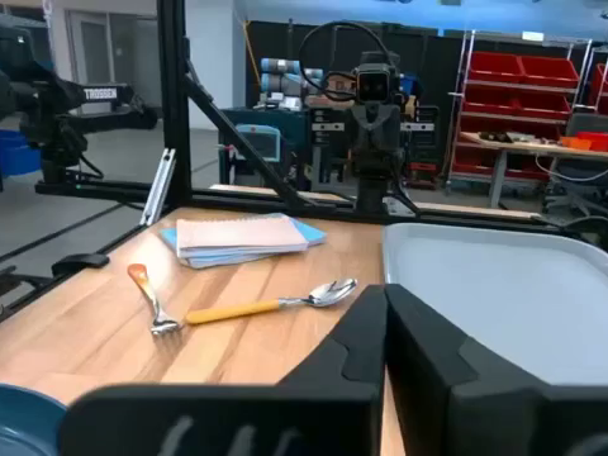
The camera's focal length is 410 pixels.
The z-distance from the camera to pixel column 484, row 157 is 147.4 inches.
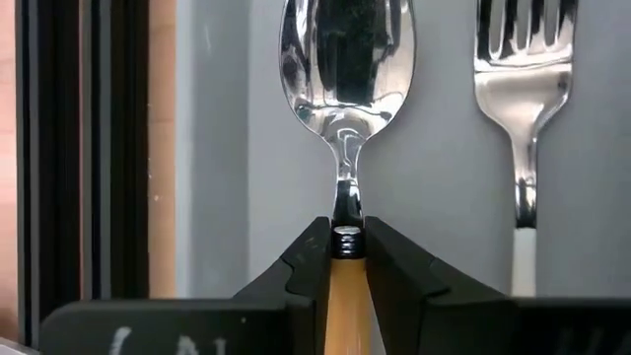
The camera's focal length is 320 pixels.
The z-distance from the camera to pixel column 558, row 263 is 3.9 inches.
